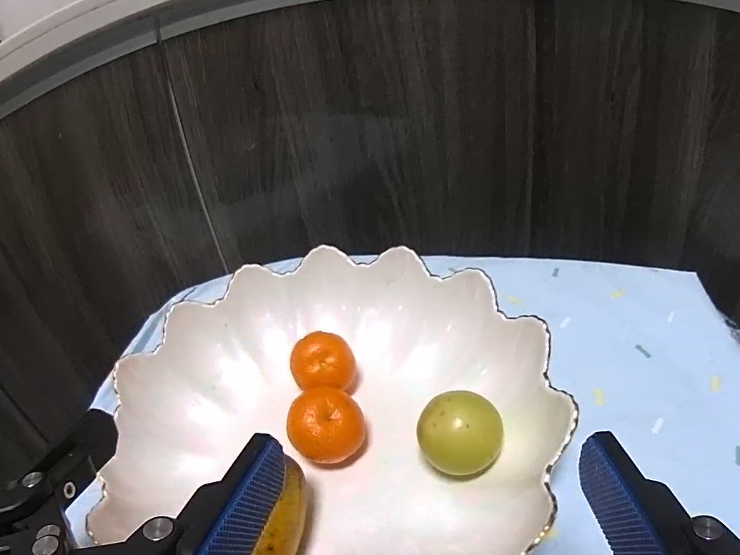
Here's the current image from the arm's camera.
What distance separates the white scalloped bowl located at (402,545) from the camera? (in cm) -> The estimated depth of the white scalloped bowl located at (402,545) from the camera is 21.7 cm.
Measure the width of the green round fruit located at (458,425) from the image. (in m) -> To grasp the green round fruit located at (458,425), the gripper must open about 0.046 m.
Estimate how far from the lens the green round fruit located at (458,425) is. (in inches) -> In this image, the depth of the green round fruit located at (458,425) is roughly 8.9 in.
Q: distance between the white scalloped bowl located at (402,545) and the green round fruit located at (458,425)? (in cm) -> The estimated distance from the green round fruit located at (458,425) to the white scalloped bowl located at (402,545) is 7.4 cm.
